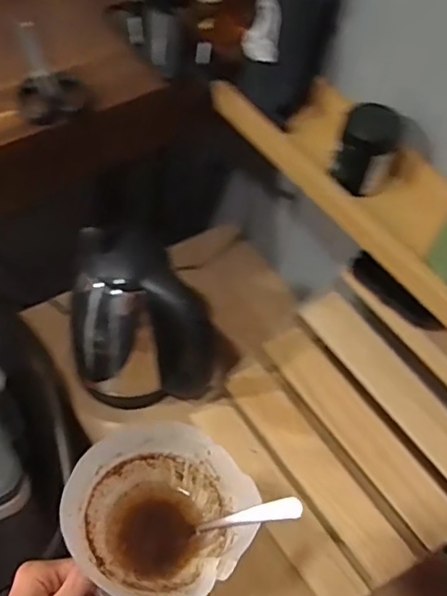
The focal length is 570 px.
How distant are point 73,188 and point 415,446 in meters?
0.72

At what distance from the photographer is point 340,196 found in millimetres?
609

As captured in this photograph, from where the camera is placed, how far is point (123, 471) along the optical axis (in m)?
0.38

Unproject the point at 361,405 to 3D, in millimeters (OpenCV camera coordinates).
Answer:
(163, 130, 682)

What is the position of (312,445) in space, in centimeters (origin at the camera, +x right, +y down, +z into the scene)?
(10.9, 18.3, 69.6)

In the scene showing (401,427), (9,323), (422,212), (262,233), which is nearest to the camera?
(422,212)

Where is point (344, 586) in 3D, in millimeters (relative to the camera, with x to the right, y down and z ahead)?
(137, 327, 620)

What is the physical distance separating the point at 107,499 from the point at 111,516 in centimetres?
1.2

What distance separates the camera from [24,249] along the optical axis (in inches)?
39.98

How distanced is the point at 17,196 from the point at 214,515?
74.4 cm

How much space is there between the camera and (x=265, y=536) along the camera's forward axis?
0.66 metres

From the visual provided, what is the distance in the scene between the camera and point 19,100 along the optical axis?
23.81 inches

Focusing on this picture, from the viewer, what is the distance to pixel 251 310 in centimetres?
86.1

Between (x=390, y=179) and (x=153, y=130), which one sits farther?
(x=153, y=130)

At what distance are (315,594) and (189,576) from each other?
348 millimetres

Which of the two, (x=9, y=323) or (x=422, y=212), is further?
(x=9, y=323)

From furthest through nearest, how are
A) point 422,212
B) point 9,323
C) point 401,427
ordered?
point 9,323
point 401,427
point 422,212

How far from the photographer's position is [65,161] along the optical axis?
0.99 m

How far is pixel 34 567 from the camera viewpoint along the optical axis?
39.1 cm

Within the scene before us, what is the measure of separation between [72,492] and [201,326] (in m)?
0.31

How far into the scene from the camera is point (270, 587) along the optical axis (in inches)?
24.89

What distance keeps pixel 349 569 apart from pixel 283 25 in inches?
23.12

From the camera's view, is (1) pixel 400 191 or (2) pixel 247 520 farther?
(1) pixel 400 191
